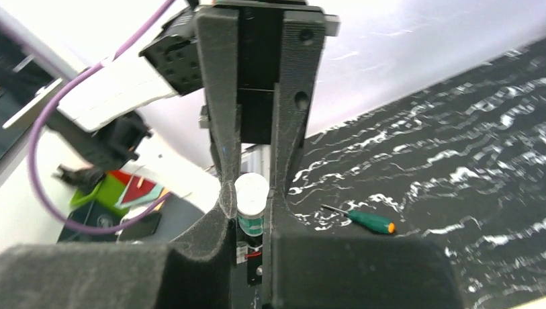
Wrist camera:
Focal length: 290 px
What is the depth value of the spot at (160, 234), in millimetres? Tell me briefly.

836 mm.

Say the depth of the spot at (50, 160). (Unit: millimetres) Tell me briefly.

Approximately 2321 mm.

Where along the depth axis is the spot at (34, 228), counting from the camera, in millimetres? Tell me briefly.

About 1958 mm from the camera.

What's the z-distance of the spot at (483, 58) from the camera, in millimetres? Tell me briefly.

About 655 mm from the camera.

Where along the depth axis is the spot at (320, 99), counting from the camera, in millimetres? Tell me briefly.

Roughly 756 mm from the viewpoint.

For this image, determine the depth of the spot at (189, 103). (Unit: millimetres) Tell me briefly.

753 mm or so.

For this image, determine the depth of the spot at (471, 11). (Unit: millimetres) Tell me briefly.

Its depth is about 619 mm.

